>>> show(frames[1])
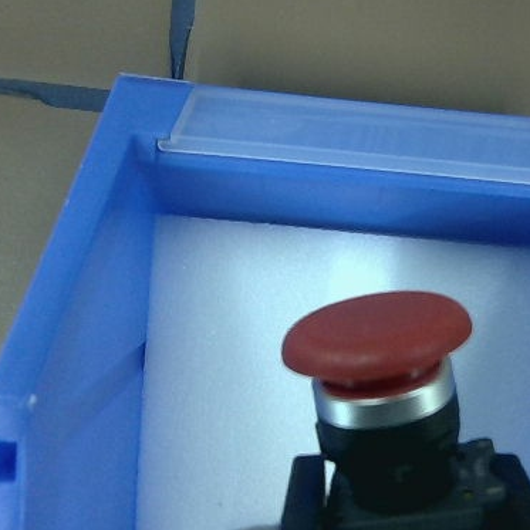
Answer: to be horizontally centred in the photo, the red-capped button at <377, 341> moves left.
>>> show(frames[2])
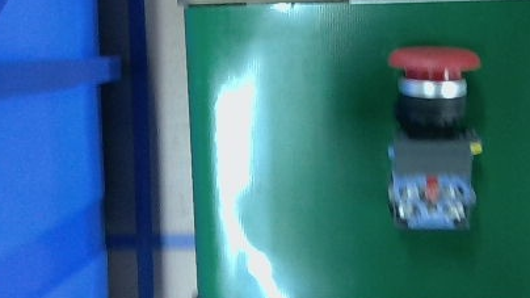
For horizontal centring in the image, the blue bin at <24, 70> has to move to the right.
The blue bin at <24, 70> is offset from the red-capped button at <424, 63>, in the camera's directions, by 174 millimeters to the left, 4 millimeters down and 11 millimeters back.
